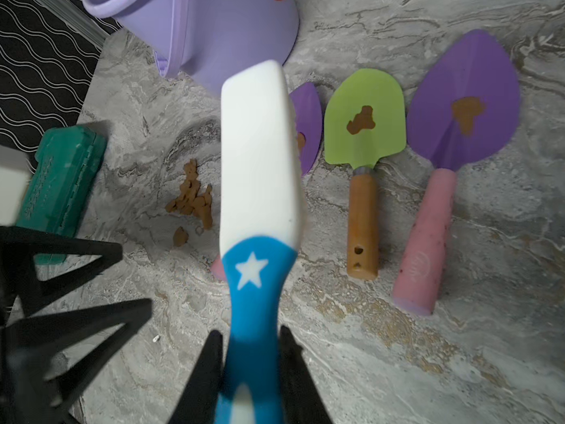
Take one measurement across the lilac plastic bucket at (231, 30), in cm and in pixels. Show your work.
Real span: about 20.6 cm
Edge pixels: (120, 24), (299, 24)
Span in pixels = 299 - 120 = 179 px
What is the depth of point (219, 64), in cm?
30.8
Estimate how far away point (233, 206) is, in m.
0.109
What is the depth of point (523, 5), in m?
0.227
